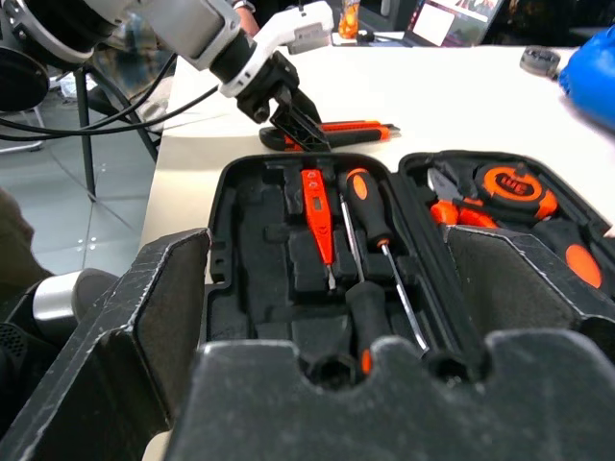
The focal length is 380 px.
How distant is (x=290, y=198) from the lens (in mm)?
300

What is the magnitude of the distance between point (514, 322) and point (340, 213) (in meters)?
0.223

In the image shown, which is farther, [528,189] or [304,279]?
[528,189]

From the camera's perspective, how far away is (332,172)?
0.324 metres

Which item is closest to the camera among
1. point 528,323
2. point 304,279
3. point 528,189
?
point 528,323

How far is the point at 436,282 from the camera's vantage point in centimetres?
23.8

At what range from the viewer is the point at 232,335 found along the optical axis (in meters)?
0.212

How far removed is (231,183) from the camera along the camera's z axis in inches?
12.14

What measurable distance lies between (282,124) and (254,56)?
0.214 feet

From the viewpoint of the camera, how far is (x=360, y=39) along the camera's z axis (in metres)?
0.913

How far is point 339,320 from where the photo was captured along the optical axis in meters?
0.222

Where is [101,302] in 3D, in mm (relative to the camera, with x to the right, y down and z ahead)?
(-33, 12, 61)

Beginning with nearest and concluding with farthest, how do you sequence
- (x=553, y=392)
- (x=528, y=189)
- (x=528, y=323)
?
(x=553, y=392) → (x=528, y=323) → (x=528, y=189)

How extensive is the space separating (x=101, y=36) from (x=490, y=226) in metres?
0.329

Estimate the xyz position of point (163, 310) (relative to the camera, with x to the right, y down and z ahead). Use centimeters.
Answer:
(-2.4, 1.4, 6.5)

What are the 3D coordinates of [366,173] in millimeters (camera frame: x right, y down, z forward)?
(54, -48, 323)

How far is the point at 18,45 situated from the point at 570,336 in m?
0.352

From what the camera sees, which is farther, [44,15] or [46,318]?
[46,318]

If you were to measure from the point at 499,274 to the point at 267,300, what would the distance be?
0.579 ft

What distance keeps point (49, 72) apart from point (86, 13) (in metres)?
0.056

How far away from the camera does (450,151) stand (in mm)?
346

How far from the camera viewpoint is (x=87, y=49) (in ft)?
0.961

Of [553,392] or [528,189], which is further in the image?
[528,189]
